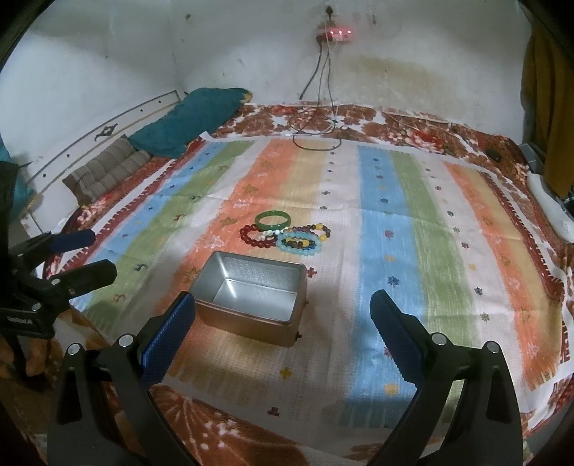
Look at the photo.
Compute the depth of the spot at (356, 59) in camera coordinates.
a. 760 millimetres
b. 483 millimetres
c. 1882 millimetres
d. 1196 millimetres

a.

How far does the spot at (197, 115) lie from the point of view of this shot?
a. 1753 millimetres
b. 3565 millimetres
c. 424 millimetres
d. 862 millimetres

d.

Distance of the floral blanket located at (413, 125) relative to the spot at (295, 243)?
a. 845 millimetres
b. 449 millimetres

a.

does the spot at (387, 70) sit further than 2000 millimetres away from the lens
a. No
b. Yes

a.

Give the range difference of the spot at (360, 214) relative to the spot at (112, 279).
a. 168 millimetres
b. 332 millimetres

b.

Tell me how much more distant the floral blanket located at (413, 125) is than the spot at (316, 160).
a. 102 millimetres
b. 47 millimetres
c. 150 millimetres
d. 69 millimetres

c.

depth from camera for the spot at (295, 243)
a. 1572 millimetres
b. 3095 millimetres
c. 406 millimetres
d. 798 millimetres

c.

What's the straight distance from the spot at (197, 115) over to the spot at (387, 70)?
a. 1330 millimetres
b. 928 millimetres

b.

